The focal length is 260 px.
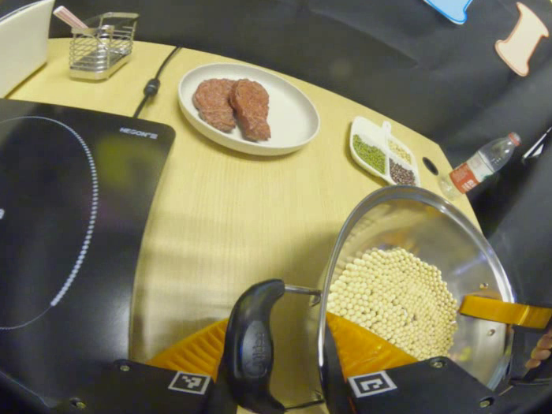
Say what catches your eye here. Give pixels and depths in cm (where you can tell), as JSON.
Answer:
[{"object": "black side handle", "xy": [252, 345], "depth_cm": 9.1}, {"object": "pot", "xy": [410, 283], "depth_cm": 22.6}, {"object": "wooden table", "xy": [228, 203], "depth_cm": 21.9}, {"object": "divided dish", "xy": [382, 153]}, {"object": "induction cooktop", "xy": [31, 220]}]

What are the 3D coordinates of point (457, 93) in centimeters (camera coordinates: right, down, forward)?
(44.8, -31.1, 43.9)

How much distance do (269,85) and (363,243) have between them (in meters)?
0.279

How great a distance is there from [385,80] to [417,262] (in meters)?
0.430

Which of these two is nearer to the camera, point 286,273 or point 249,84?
point 286,273

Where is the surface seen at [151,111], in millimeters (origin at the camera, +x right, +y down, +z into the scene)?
(-143, -121, 242)

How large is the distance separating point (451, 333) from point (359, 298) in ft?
0.488

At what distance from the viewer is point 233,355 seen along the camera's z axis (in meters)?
0.086

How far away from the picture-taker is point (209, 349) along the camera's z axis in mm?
95

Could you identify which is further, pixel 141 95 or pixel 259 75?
pixel 259 75

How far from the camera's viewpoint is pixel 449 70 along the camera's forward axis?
38.5 cm

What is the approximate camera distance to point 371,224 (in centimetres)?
21.1

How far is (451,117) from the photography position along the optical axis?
20.17 inches

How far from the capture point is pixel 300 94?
321 mm

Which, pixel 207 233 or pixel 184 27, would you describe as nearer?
pixel 207 233

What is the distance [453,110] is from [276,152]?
1.828ft

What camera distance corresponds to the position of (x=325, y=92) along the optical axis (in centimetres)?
44.4

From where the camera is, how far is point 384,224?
22.3cm
